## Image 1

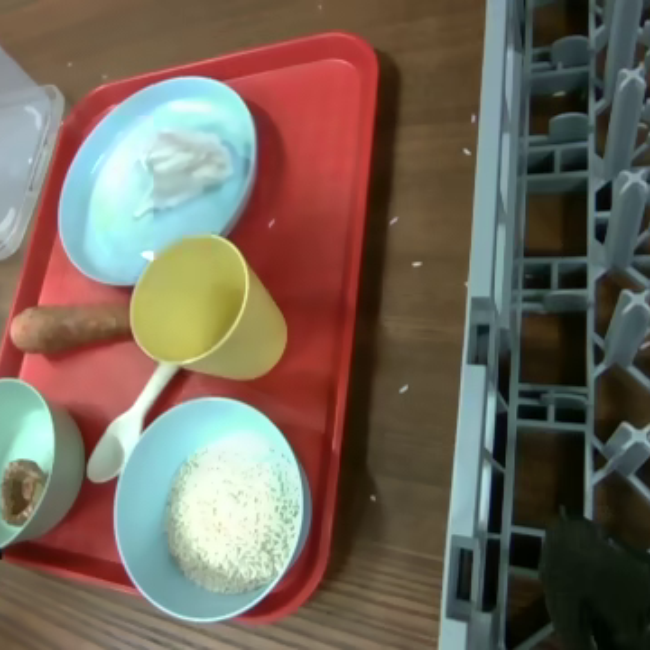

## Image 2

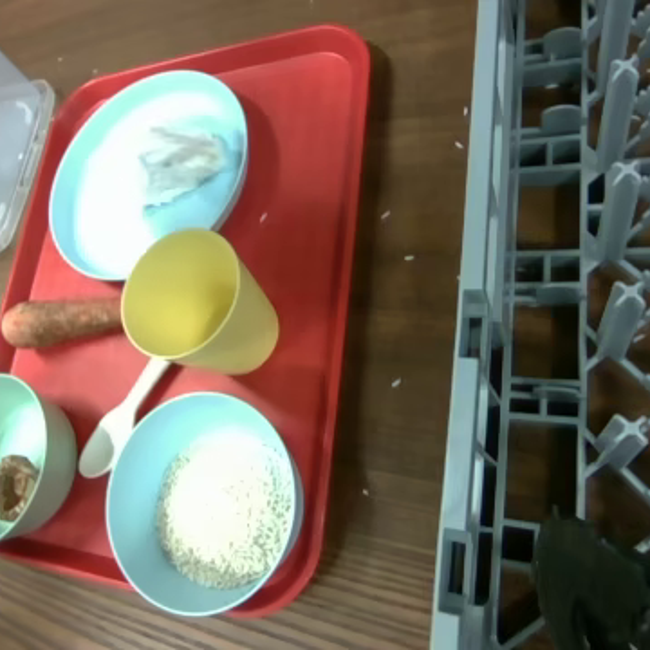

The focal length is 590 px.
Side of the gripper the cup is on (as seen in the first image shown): left
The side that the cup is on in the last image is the left.
